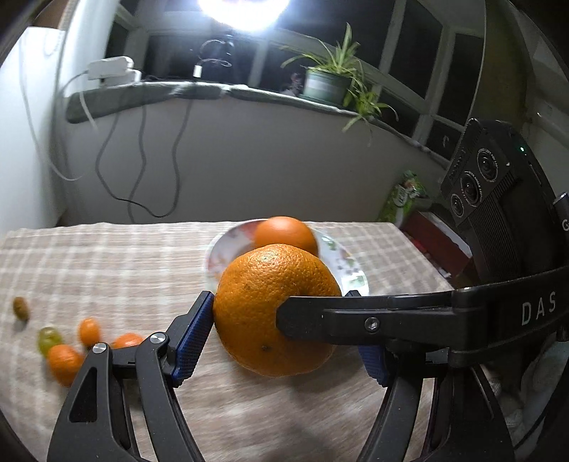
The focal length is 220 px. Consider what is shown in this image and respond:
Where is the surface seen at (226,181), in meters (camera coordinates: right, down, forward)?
(-0.148, -0.148, 0.575)

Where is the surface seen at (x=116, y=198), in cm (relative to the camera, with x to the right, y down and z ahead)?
(-43.0, -9.7, 45.0)

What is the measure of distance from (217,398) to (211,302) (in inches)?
3.90

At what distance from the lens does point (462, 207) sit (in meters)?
0.114

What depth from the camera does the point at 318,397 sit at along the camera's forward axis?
149 millimetres

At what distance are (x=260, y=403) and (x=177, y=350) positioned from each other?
0.386ft

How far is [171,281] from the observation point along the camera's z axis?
213 mm

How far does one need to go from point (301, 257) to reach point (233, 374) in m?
0.125

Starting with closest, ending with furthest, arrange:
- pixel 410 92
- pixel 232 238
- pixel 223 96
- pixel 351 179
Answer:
pixel 232 238 < pixel 223 96 < pixel 351 179 < pixel 410 92

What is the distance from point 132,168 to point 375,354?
0.578 m

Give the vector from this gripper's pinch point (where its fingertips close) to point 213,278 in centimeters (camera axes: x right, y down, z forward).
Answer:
(-6.2, 0.5, 6.5)

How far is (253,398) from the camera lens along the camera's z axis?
140 mm

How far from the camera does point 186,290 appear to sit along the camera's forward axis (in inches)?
8.28

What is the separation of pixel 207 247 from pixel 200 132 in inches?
13.39

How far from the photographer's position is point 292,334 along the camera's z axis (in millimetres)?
80

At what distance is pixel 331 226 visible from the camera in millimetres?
382

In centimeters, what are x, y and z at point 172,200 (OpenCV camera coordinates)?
(-29.8, -9.9, 54.8)

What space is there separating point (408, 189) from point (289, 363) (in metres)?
0.884

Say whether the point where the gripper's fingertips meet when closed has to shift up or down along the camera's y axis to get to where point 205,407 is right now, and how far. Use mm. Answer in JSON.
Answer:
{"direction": "down", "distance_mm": 99}

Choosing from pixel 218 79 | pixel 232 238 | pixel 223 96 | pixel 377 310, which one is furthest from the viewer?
pixel 218 79

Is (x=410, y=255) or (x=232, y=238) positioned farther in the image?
(x=410, y=255)

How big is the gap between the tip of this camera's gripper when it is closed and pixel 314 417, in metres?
0.118

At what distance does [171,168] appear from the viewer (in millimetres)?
485

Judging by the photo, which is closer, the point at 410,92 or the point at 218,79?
the point at 218,79

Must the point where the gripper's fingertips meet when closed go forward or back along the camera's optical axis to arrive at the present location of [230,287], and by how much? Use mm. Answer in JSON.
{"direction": "back", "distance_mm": 31}

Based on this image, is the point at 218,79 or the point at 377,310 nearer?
the point at 377,310

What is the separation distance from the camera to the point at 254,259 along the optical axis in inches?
4.14
